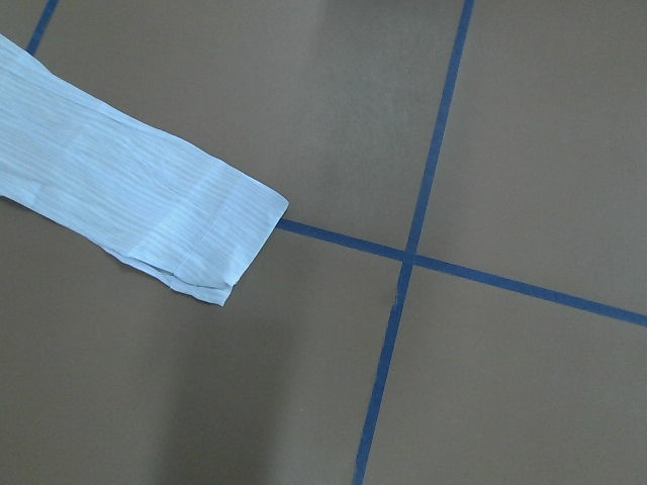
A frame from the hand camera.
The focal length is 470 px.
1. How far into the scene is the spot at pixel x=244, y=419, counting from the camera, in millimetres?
393
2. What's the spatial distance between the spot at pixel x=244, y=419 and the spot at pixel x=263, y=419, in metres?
0.016
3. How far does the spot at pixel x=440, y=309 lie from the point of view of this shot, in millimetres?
417
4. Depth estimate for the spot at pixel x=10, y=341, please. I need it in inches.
15.6
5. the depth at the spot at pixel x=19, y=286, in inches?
16.0
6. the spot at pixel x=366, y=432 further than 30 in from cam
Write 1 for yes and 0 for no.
0
